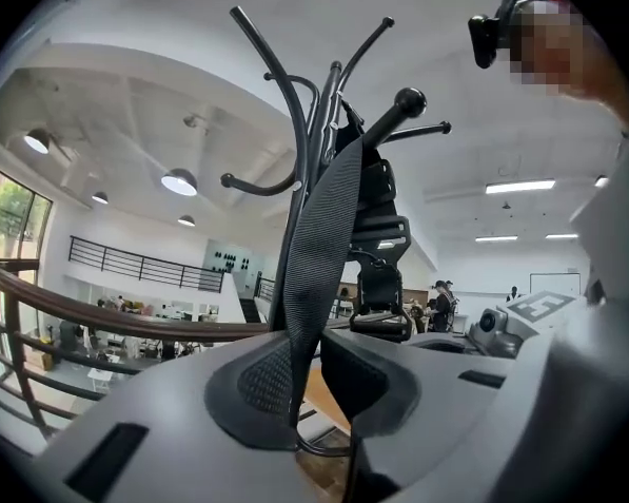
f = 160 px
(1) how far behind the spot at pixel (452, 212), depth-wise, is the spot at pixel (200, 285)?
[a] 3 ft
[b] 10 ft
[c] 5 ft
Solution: c
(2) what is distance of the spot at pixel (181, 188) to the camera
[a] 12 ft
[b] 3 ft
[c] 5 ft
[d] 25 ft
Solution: c
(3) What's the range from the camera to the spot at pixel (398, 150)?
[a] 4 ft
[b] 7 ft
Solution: b
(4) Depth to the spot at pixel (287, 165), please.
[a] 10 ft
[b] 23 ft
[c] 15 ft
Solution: a
